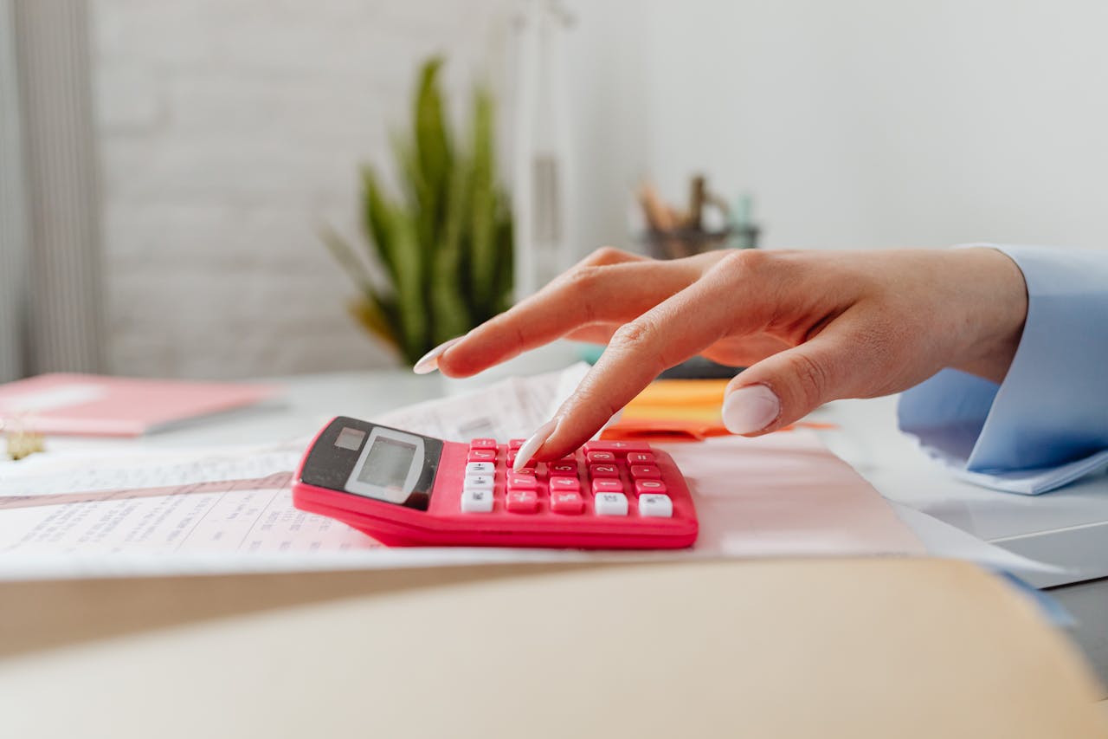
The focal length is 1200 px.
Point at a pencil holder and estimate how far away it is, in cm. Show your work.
Location: (696, 241)
Opposite edges: (643, 244), (756, 236)
Apparent size = sqrt((756 - 643)^2 + (244 - 236)^2) = 113 px
True size ≈ 8.7 cm
Depth = focal length * true size / apparent size = 1200 * 8.7 / 113 = 92.4 cm
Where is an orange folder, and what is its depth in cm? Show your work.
Location: (676, 413)
Opposite edges: (601, 433), (829, 424)
Apparent size = sqrt((829 - 601)^2 + (433 - 424)^2) = 228 px
True size ≈ 11.9 cm
Depth = focal length * true size / apparent size = 1200 * 11.9 / 228 = 62.6 cm
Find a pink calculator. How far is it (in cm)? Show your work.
Location: (492, 493)
Opposite edges: (296, 476), (695, 509)
Apparent size = sqrt((695 - 296)^2 + (509 - 476)^2) = 400 px
True size ≈ 14.5 cm
Depth = focal length * true size / apparent size = 1200 * 14.5 / 400 = 43.5 cm
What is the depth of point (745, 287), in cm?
49.7
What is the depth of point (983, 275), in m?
0.538
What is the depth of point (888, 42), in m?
0.876
